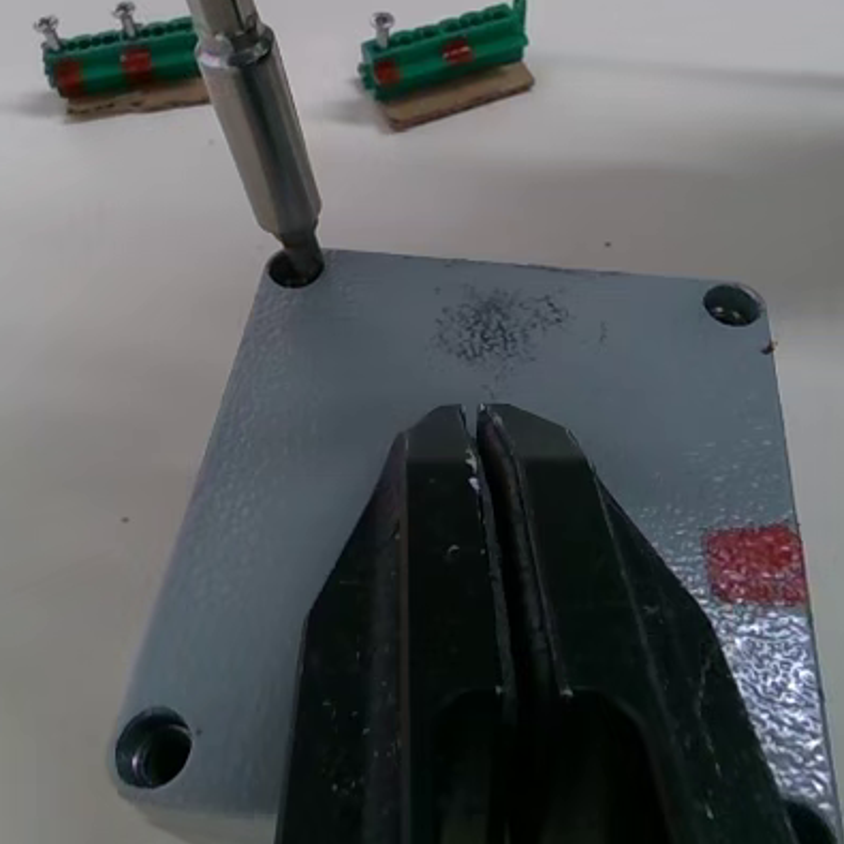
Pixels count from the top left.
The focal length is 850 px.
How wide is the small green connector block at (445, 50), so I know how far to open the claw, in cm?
About 1.5cm.
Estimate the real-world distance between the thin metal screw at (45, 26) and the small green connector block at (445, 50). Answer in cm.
About 11.1cm.
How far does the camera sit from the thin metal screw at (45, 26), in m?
About 0.231m.
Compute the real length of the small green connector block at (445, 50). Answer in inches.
About 1.9in.
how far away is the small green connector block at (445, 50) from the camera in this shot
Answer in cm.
About 22.9cm.
